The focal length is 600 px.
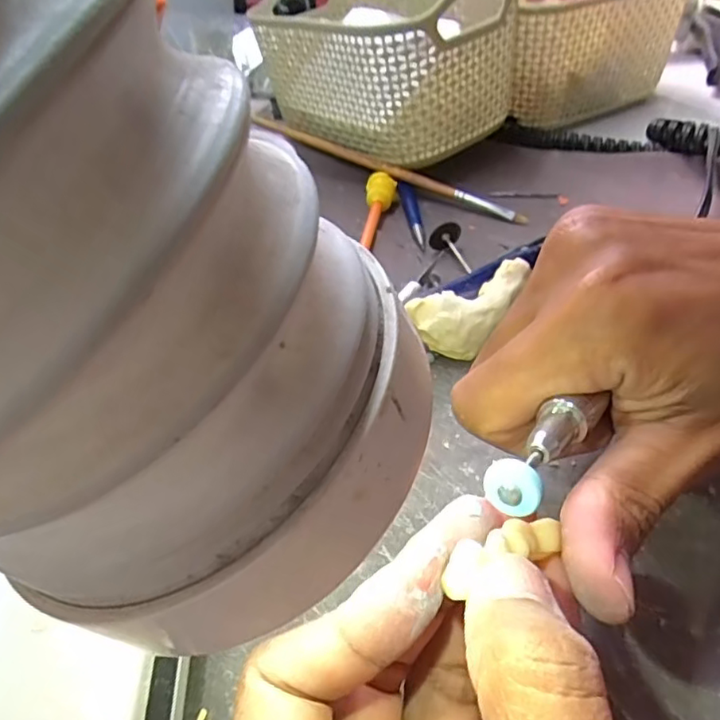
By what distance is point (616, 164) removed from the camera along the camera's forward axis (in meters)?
0.38

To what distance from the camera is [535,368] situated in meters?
0.15

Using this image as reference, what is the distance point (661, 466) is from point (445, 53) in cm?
26.6

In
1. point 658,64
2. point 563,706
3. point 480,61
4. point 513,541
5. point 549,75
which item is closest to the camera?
point 563,706

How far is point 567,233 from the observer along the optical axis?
158 mm

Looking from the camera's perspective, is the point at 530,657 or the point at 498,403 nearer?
the point at 530,657

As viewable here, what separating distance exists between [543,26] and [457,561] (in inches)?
14.38

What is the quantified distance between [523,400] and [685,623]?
8.1 cm

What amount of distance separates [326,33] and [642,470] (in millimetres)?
301

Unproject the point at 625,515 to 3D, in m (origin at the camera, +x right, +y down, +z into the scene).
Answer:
(0.059, 0.034, 0.130)

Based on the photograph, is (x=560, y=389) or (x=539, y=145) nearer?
(x=560, y=389)

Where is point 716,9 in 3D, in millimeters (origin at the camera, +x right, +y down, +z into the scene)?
(304, -298, 510)

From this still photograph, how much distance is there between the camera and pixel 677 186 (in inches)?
13.88

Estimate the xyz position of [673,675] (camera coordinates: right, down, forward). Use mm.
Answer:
(83, 84, 155)

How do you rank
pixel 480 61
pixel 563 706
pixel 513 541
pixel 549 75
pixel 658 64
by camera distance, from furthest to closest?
pixel 658 64 → pixel 549 75 → pixel 480 61 → pixel 513 541 → pixel 563 706

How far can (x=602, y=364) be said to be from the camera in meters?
0.14

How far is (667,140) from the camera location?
36.7 cm

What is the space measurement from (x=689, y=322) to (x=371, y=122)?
26.2 centimetres

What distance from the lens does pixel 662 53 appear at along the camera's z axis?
1.415ft

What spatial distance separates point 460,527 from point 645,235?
90 mm

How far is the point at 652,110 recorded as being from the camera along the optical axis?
0.46m

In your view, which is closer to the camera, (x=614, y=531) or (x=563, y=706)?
(x=563, y=706)

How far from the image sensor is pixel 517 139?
413 millimetres
